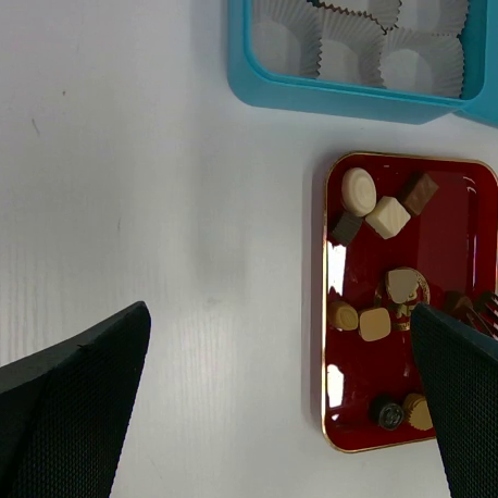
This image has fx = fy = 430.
Bucketing x into two bins where bin 0 is the left half, which does the part of the tray at (453, 241) fall in, column 0 or column 1? Answer in JSON.
=> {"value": "column 1"}
To push the tray at (453, 241) off the farther of the photo's left and right edges, which side of it do I poke, right or left? Answer in JSON.
=> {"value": "right"}
